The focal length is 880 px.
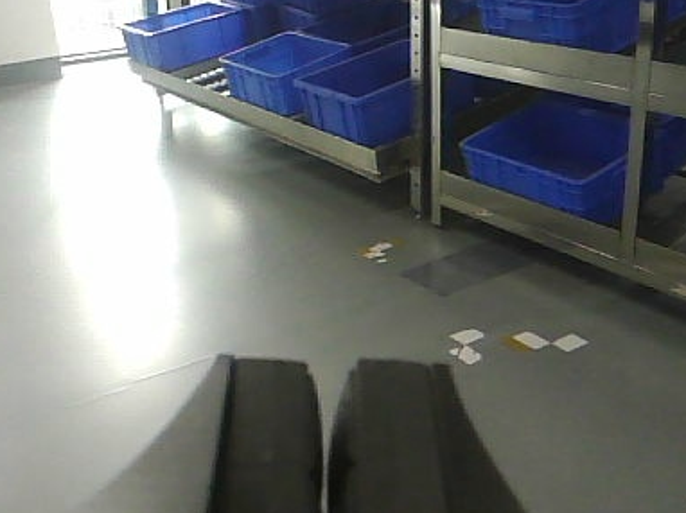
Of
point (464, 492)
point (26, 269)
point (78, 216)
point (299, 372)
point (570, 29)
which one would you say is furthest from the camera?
point (78, 216)

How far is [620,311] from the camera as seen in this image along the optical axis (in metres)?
1.992

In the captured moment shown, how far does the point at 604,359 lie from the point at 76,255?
4.508 feet

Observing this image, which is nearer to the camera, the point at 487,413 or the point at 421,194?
the point at 487,413

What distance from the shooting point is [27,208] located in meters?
2.707

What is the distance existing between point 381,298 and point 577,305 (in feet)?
1.432

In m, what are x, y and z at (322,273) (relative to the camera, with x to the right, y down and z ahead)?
(-0.053, 0.042, 2.218)

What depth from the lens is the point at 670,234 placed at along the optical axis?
1.932 meters

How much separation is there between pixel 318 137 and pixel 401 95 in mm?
304

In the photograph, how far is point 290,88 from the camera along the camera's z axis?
2.698 m

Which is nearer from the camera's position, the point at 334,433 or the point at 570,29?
the point at 334,433

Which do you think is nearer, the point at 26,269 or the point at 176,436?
the point at 176,436

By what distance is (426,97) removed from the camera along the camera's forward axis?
2340 millimetres

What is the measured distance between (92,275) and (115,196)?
22.81 inches

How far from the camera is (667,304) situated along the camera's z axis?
2.020 meters

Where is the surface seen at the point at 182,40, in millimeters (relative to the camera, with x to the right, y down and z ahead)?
(-626, -842, 3413)

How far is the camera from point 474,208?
2.285m

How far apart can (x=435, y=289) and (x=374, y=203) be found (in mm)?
574

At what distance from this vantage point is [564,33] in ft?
6.330

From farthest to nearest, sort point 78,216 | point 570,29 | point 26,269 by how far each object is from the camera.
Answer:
point 78,216
point 26,269
point 570,29

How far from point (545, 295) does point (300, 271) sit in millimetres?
592

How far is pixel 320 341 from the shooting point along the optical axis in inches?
75.61

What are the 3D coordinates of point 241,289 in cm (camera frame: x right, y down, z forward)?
(-24.7, 8.1, 215.0)
